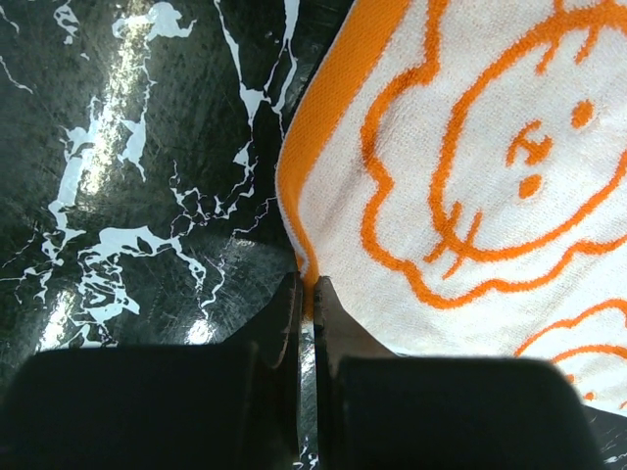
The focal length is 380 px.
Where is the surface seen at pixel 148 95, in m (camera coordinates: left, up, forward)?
(0.054, 0.046, 0.122)

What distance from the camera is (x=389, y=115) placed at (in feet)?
0.45

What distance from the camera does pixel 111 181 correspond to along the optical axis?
13.4 cm

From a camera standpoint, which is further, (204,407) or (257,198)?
(257,198)

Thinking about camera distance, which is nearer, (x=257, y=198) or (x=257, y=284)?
(x=257, y=198)

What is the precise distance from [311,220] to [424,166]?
0.162 feet

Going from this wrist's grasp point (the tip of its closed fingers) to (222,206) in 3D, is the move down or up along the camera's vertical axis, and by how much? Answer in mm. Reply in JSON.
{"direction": "up", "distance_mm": 32}

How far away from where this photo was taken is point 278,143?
0.454ft

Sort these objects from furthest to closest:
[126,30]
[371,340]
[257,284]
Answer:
1. [257,284]
2. [126,30]
3. [371,340]

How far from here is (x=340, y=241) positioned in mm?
160

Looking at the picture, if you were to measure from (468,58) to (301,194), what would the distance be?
0.250 ft

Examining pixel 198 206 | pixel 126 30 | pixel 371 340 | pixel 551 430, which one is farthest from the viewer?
pixel 198 206

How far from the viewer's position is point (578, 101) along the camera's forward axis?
0.15 metres

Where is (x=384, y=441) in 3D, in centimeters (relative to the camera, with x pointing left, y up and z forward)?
(-0.8, -2.2, 4.1)

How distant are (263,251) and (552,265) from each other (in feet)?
0.47

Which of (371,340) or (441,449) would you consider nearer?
(441,449)

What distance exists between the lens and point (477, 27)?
0.13 meters

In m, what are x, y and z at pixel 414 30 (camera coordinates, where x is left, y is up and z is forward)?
(-0.033, 0.069, 0.125)

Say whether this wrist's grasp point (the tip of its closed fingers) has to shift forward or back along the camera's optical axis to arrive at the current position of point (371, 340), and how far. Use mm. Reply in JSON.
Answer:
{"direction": "back", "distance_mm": 61}

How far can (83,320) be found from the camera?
160 millimetres

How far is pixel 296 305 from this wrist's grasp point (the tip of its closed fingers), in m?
0.03

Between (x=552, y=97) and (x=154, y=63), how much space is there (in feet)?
0.47

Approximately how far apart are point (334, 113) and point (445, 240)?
7.6cm

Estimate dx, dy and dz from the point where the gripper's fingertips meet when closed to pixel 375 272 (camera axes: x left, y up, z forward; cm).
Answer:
(-2.9, 0.4, 2.3)

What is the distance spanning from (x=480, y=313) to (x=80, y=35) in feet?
0.66

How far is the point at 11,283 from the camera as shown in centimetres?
14.6

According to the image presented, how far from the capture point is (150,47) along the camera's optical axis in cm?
11.5
